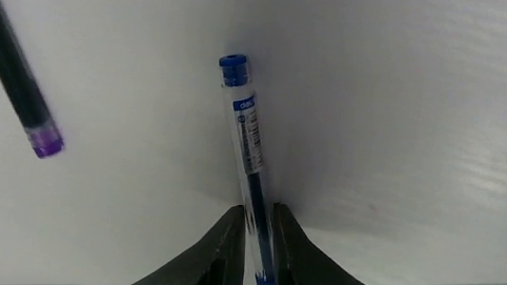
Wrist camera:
Q: Give the along-axis distance from the fingertip plane to the small blue cap at pixel (232, 64). In cm, please. Roughly is fine. Say it as you would aloud.
A: Two centimetres
Q: how far do the fingers have to go forward to get to the blue pen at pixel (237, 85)
In cm, please. Roughly is fine. Say it as you would aloud.
A: Two centimetres
Q: Is the blue pen within 2.4 centimetres of the gripper's line of approach? True or false?
A: False
